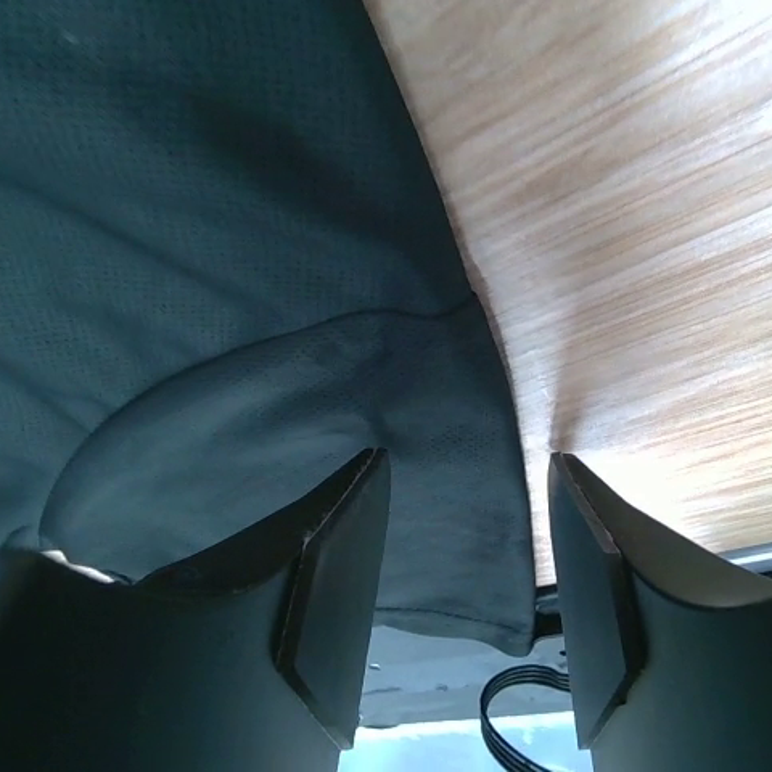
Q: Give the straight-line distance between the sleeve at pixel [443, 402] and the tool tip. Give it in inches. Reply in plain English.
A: The gap between the jaw tips and the sleeve at pixel [443, 402] is about 0.8 in.
